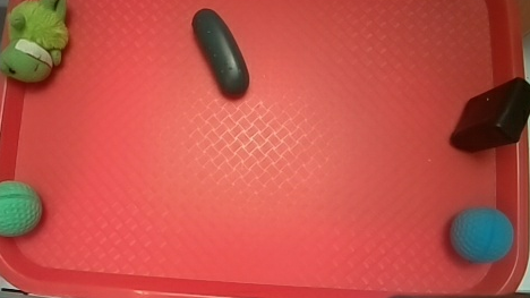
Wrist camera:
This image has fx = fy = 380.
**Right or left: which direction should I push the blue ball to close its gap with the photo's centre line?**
left

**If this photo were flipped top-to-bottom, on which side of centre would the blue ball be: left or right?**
right

